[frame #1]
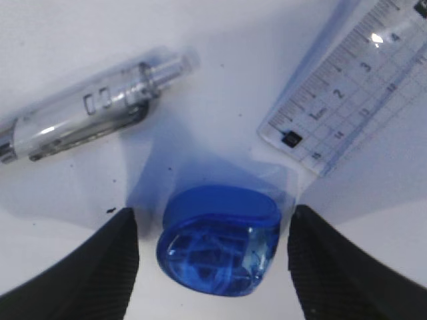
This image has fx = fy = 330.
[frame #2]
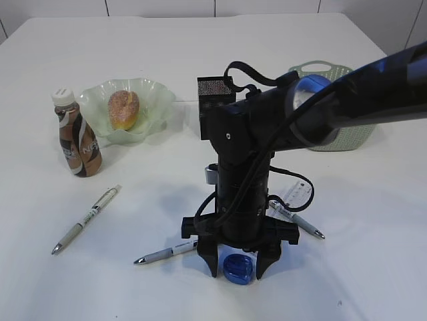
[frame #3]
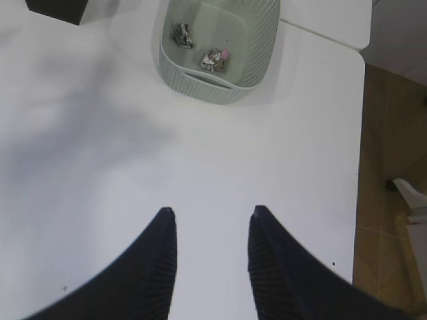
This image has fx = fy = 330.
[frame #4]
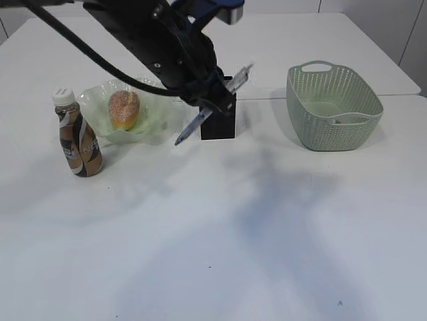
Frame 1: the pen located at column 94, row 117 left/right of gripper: Left
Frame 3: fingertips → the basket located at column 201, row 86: 34 centimeters
